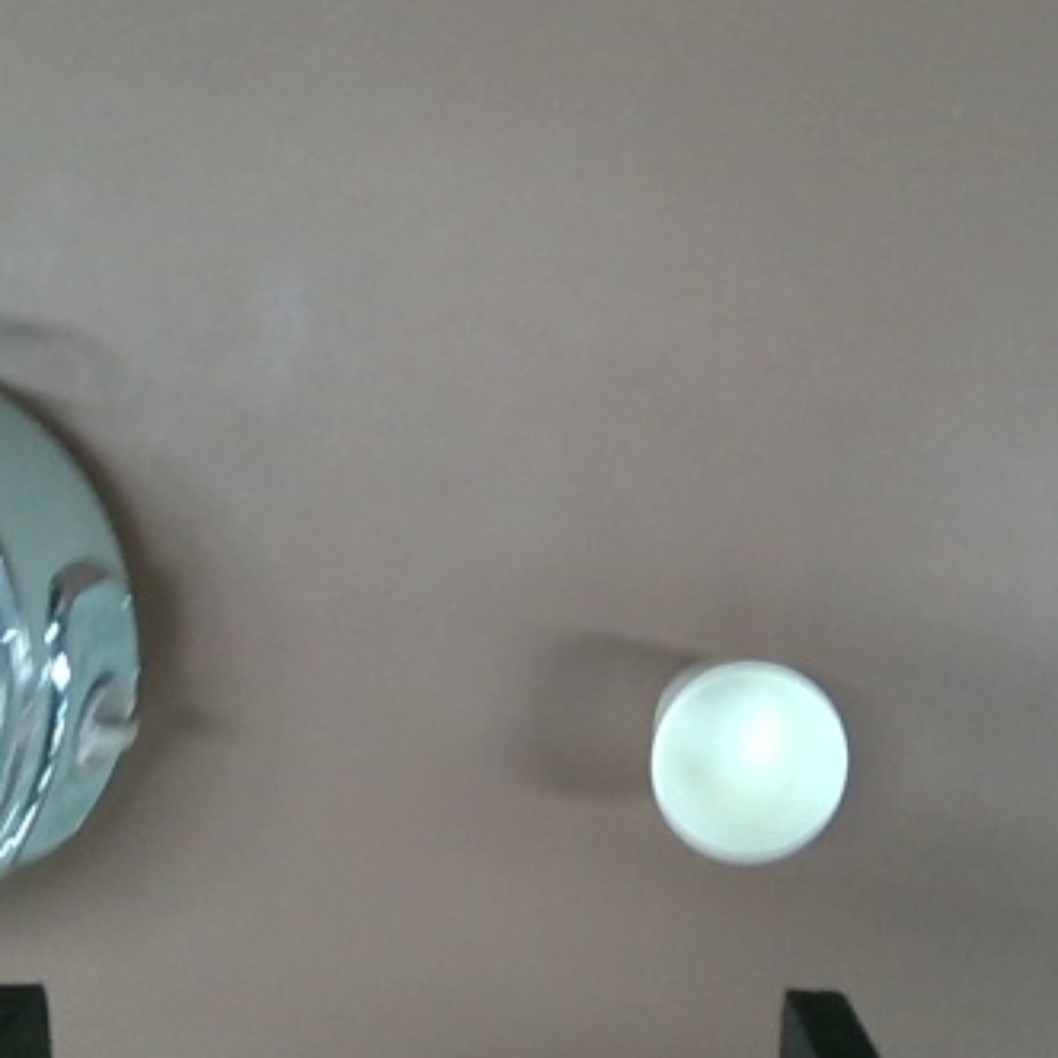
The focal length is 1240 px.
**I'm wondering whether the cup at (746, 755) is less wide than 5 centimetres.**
nope

